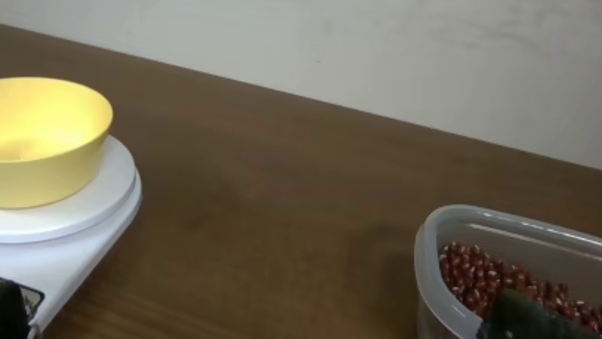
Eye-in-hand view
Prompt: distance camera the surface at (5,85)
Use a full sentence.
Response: The camera sees the surface at (5,85) at a depth of 341 mm.

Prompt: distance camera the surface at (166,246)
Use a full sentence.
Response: The camera sees the surface at (166,246) at a depth of 354 mm.

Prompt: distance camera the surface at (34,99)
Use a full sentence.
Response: The camera sees the surface at (34,99) at a depth of 353 mm.

